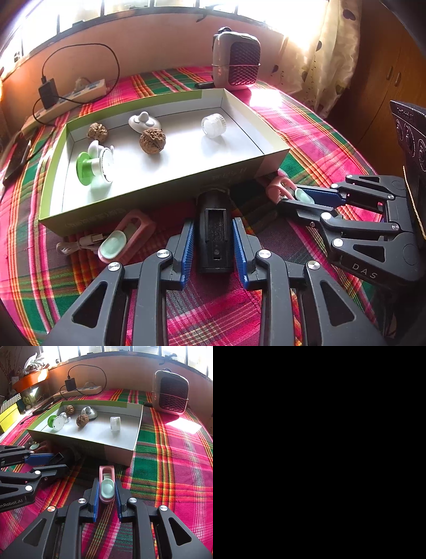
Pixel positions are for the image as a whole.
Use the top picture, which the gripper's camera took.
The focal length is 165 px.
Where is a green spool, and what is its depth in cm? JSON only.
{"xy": [92, 166], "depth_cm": 12.1}
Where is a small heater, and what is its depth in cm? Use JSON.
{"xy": [235, 60], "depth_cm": 24.7}
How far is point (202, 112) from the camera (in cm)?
23.2
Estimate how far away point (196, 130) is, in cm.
20.3
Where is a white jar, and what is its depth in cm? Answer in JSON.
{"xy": [213, 126], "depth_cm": 18.2}
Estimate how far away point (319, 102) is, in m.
0.593
